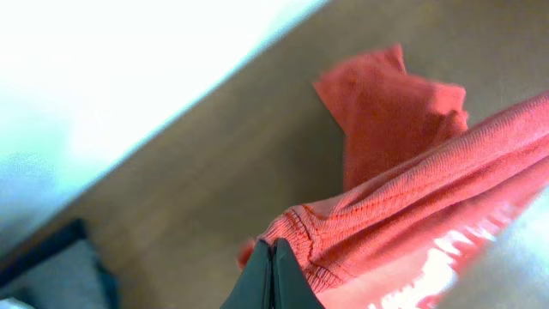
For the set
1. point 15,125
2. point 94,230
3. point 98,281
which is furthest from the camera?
point 94,230

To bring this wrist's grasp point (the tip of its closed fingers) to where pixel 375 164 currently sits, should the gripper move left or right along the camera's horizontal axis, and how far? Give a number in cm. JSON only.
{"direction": "right", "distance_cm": 14.0}

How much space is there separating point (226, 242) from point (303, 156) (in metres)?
0.17

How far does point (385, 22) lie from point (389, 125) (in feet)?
0.59

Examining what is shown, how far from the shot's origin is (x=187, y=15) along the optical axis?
0.33 m

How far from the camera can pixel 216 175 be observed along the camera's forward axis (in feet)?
1.45

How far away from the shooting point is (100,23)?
27.8 centimetres

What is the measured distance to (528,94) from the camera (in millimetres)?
381

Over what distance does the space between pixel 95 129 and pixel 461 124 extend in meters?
0.49

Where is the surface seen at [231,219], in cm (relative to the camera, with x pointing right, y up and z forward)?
(-6.7, -9.7, 42.2)

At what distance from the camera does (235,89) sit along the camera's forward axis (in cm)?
47.1

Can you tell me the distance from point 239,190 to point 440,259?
28.2 cm

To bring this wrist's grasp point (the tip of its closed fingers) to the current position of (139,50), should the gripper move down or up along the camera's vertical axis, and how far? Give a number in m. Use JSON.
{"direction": "up", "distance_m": 0.158}

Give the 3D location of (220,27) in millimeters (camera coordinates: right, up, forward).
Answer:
(-75, 173, 377)

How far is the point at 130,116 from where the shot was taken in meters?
0.41

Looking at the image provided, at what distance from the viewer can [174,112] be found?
463mm

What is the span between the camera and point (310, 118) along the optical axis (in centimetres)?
43.4

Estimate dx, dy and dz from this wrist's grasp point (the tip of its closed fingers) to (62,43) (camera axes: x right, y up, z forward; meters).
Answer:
(-0.209, 0.143, 0.176)

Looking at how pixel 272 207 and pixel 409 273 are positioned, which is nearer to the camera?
pixel 409 273

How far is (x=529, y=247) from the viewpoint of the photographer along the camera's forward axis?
0.34m

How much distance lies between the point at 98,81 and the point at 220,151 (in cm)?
19.1

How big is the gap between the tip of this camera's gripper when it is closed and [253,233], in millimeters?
327

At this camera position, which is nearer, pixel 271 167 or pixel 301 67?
pixel 271 167

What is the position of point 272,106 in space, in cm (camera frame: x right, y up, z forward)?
(-0.5, 7.9, 45.2)

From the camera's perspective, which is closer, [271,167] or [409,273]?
[409,273]

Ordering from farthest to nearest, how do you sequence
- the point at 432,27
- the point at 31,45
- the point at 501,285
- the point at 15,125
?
the point at 432,27 > the point at 501,285 > the point at 15,125 > the point at 31,45

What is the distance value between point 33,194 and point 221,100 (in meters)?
0.32
